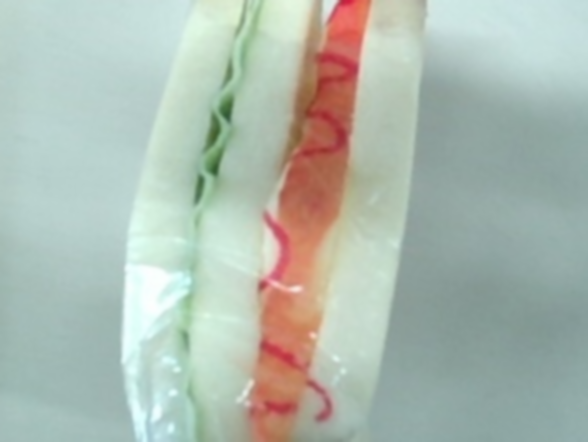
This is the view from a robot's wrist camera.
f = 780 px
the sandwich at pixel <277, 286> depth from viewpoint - 12.6 centimetres
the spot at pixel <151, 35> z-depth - 24.1 centimetres
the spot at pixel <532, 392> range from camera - 27.3 centimetres
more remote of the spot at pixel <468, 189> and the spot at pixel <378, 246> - The spot at pixel <468, 189>
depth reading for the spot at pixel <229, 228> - 12.9 centimetres
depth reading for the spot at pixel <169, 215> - 13.1 centimetres
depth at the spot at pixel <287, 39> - 14.0 centimetres
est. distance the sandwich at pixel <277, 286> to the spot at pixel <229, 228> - 1.3 centimetres
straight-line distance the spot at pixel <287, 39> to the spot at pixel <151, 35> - 11.3 centimetres
